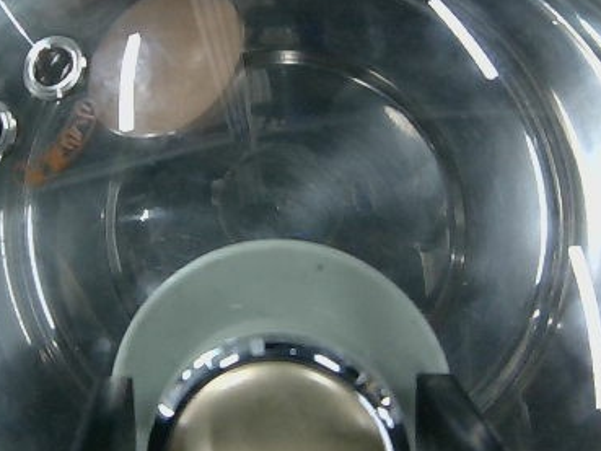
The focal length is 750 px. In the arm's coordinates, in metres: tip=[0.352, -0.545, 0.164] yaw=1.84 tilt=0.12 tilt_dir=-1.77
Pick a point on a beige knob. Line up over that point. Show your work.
Beige knob: pixel (279, 442)
Going straight down, the gripper lands at: (274, 419)
Gap right in the image ≈ 0.002 m
Gap up in the image ≈ 0.006 m (measured in the arm's xy plane; from this camera angle, the point appears below the landing spot)
Image right, in the arm's axes = (cos(yaw), sin(yaw)) = (cos(1.84), sin(1.84)) = (-0.266, 0.964)
Image up, in the arm's axes = (-sin(yaw), cos(yaw)) = (-0.964, -0.266)
Move = gap right × image right + gap up × image up = 0.002 × (-0.266, 0.964) + 0.006 × (-0.964, -0.266) = (-0.006, 0.000) m
New position = tip + move = (0.352, -0.545) + (-0.006, 0.000) = (0.346, -0.545) m
Length of the move = √((-0.006)² + 0.000²) = 0.006 m
Lined up before the move (within 0.02 m)? 0.006 < 0.02, so yes
